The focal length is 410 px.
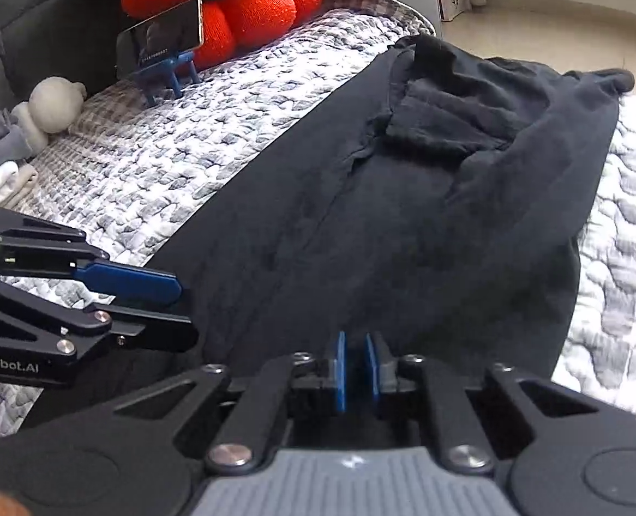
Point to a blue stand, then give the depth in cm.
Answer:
(171, 71), 48.0 cm

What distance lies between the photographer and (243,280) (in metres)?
0.217

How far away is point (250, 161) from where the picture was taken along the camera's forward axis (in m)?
0.292

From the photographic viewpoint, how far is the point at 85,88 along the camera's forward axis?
27.68 inches

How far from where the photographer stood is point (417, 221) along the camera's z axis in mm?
214

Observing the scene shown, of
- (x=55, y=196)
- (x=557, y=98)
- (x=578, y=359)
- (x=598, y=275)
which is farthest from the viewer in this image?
(x=55, y=196)

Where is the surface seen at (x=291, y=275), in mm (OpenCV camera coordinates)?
(-14, 9, 210)

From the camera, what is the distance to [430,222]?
21.0 cm

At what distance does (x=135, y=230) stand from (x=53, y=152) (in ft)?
1.460

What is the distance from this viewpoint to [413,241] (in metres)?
0.204

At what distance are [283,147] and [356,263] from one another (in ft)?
0.432

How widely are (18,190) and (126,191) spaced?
0.319 metres

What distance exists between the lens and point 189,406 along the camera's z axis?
0.070m

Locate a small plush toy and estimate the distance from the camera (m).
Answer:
(55, 102), 0.568 m

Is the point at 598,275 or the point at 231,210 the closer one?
the point at 598,275

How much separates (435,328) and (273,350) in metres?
0.073

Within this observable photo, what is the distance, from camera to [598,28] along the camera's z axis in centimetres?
130.6

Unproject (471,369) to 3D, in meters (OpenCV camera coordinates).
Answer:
(0.060, 0.045, 0.149)

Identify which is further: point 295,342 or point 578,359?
point 295,342
